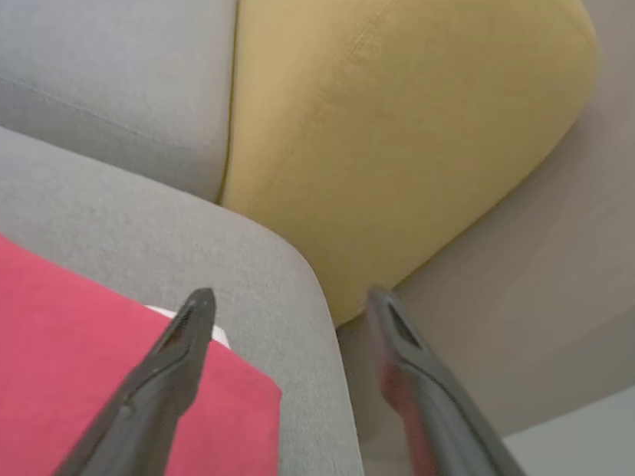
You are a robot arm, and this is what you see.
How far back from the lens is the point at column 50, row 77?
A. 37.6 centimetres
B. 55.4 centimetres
A
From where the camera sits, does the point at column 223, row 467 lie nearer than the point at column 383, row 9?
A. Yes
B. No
A
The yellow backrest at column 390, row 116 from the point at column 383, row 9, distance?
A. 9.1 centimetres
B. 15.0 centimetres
A
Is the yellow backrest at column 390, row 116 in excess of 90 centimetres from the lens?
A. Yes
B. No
B
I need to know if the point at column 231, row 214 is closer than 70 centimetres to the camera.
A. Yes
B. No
A
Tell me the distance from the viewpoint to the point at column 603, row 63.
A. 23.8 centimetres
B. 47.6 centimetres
B
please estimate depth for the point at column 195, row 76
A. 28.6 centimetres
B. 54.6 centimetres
B
